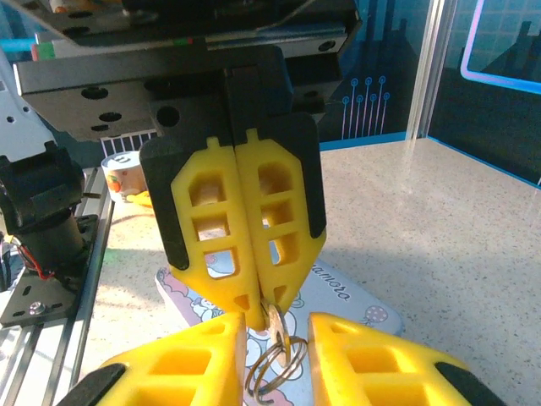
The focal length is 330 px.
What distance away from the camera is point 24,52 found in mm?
543

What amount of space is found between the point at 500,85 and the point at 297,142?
739mm

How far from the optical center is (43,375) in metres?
0.287

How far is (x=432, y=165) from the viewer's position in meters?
0.664

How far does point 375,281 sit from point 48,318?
35.4cm

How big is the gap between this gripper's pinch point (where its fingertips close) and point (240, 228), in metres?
0.031

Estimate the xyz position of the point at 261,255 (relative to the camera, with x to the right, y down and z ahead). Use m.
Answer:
(-0.003, 0.015, 0.104)

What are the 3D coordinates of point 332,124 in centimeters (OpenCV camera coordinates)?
(14.7, -19.7, 79.9)

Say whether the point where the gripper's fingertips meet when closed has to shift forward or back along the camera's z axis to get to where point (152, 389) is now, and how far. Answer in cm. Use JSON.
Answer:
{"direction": "back", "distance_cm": 3.4}

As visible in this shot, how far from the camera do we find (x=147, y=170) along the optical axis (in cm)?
9.0

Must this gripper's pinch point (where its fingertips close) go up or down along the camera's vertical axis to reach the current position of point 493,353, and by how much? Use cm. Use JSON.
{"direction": "down", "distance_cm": 9.9}

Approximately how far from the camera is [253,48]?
0.308 feet

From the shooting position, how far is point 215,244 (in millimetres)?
99

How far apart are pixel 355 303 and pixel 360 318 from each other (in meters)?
0.014

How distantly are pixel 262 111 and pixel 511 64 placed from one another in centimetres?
73.7

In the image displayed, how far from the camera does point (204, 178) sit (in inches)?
3.82

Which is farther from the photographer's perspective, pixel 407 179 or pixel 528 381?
pixel 407 179

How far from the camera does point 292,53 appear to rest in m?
0.111

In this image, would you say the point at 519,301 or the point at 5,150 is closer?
the point at 5,150

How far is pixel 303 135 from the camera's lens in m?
0.100

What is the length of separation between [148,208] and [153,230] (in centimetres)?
6.7

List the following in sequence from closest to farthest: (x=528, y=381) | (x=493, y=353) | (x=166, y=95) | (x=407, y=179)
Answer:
(x=166, y=95)
(x=528, y=381)
(x=493, y=353)
(x=407, y=179)

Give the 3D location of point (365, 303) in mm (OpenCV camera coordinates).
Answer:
(72, 74, 254)

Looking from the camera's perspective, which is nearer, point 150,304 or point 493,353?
point 493,353

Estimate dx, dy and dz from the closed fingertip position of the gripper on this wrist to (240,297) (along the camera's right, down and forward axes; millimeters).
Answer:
(-11, -6, 13)

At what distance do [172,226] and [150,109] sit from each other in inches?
1.32

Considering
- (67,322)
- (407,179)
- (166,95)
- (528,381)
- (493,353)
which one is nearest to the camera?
(166,95)
